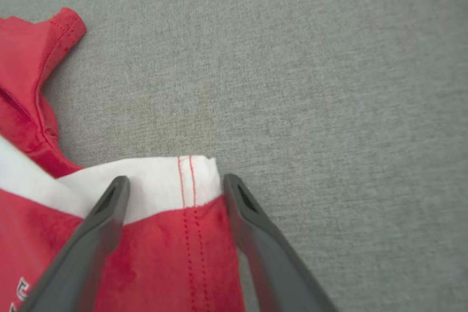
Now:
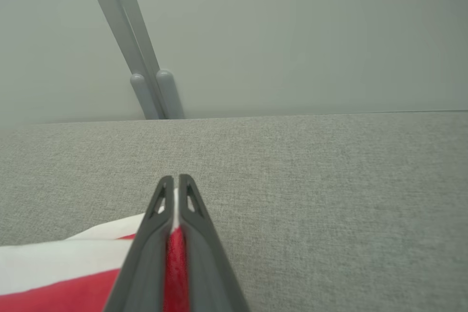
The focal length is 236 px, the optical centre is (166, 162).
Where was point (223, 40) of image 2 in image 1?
out of view
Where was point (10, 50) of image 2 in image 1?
out of view
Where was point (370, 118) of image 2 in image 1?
out of view
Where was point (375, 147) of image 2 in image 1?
out of view
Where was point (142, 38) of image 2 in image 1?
out of view
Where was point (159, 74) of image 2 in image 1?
out of view
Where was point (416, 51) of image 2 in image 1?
out of view
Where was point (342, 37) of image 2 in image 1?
out of view
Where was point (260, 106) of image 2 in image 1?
out of view
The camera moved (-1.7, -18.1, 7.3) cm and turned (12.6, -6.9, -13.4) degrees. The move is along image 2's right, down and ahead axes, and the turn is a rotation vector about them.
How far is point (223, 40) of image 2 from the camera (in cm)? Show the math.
In image 1: out of view, so can't triangulate
Estimated depth ≈ 45.4 cm
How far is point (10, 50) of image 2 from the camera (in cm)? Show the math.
In image 1: out of view, so can't triangulate
Estimated depth ≈ 57.7 cm
